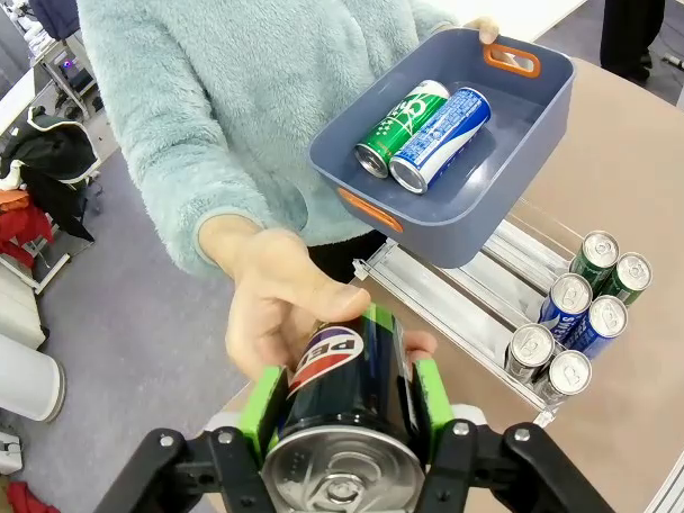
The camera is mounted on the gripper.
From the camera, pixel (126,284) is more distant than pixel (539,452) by 76.0 inches.
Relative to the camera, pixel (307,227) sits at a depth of 23.8 inches.
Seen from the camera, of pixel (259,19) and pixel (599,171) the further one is pixel (599,171).
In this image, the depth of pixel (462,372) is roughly 21.5 inches.
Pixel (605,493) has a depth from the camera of 15.8 inches.
